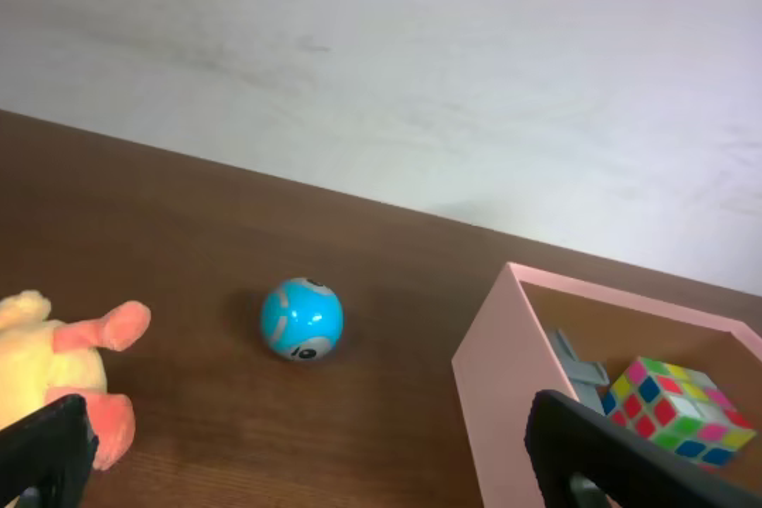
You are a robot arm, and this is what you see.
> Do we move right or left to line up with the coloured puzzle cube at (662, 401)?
I'm going with right.
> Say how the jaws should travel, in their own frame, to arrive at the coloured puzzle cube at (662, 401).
Go 24.5 cm to the right, 16.1 cm down and 17.1 cm forward.
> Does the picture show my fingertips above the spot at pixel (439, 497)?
Yes.
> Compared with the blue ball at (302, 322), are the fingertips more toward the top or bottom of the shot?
The fingertips are nearer the bottom of the shot than the blue ball at (302, 322).
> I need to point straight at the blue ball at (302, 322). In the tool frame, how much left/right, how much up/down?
In the gripper frame, pointing the fingers straight at the blue ball at (302, 322) calls for a shift of 0.8 cm to the left and 10.5 cm down.
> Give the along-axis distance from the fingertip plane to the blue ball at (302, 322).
Estimated 18.8 cm.
